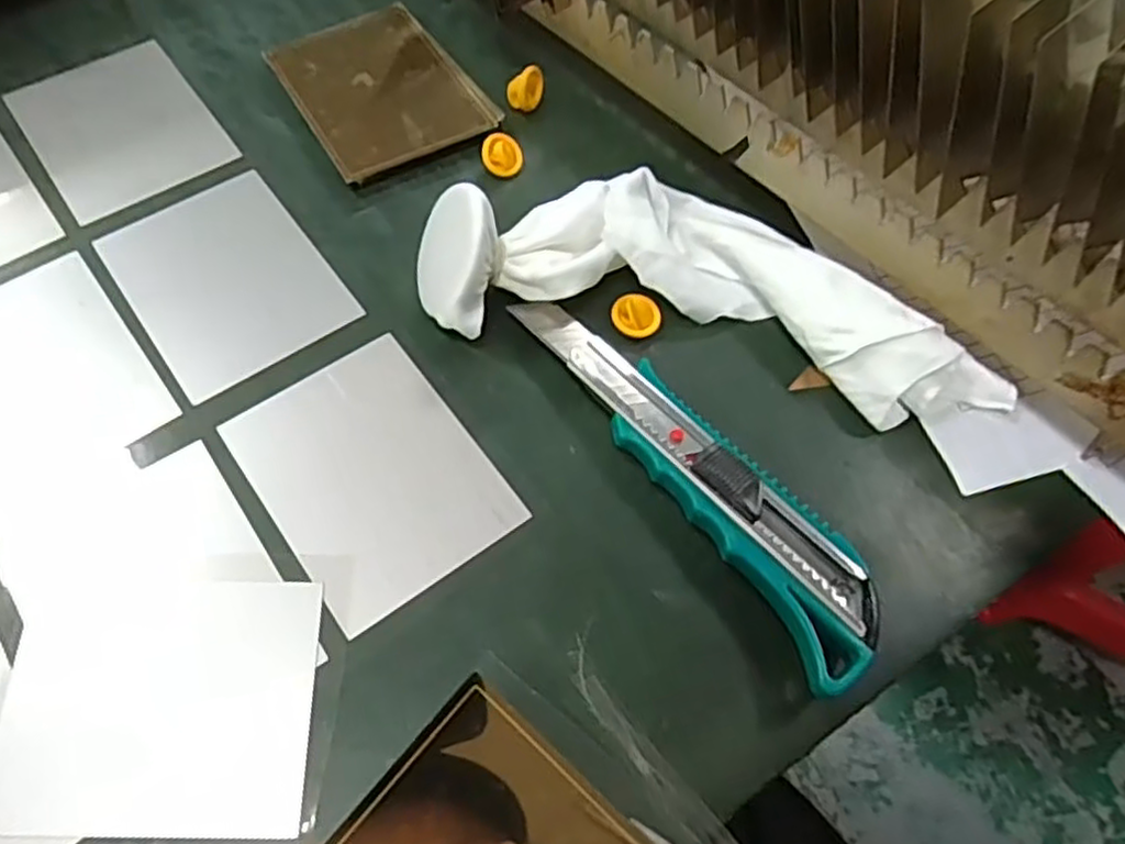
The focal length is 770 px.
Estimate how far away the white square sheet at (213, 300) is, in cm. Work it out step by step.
Edge pixels: (143, 326), (308, 238)
Physical span parallel to the image plane ~ 8.0 cm
Span in the image = sqrt((308 - 143)**2 + (326 - 238)**2) = 187 px
Distance = focal length * physical span / span in the image = 770 * 8.0 / 187 = 32.9 cm
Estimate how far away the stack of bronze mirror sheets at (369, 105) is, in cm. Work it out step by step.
Edge pixels: (264, 55), (502, 119)
Physical span parallel to the image plane ~ 12.4 cm
Span in the image = sqrt((502 - 264)**2 + (119 - 55)**2) = 246 px
Distance = focal length * physical span / span in the image = 770 * 12.4 / 246 = 38.8 cm
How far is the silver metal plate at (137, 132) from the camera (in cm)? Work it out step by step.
Edge pixels: (41, 161), (196, 93)
Physical span parallel to the image plane ~ 8.3 cm
Span in the image = sqrt((196 - 41)**2 + (161 - 93)**2) = 169 px
Distance = focal length * physical span / span in the image = 770 * 8.3 / 169 = 37.8 cm
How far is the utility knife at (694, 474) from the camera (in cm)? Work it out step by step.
Edge pixels: (548, 303), (852, 684)
Physical span parallel to the image plane ~ 18.6 cm
Span in the image = sqrt((852 - 548)**2 + (684 - 303)**2) = 487 px
Distance = focal length * physical span / span in the image = 770 * 18.6 / 487 = 29.4 cm
